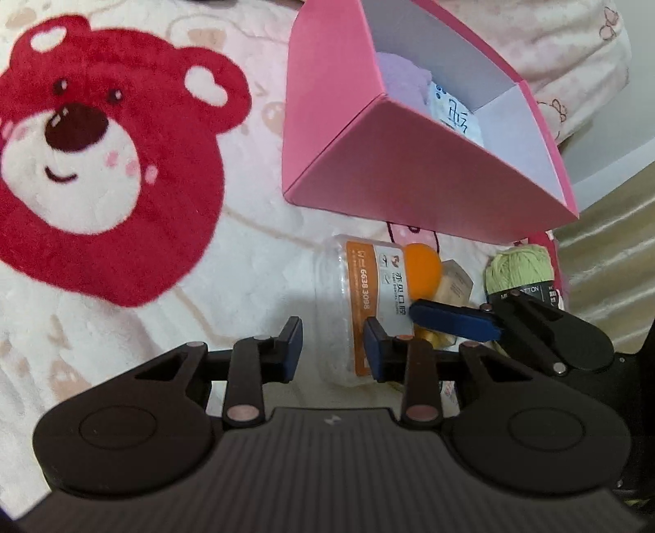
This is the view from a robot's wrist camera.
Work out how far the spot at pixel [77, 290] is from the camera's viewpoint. 11.3 cm.
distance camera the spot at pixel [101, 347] The depth is 11.1 cm.
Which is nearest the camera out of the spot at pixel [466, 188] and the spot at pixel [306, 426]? The spot at pixel [306, 426] is closer.
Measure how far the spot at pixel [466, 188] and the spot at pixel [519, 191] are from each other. roughly 4.5 cm
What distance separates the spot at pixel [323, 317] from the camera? 17.7 cm.
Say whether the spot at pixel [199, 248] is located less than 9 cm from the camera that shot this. no
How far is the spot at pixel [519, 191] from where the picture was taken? Close to 18.2 cm.
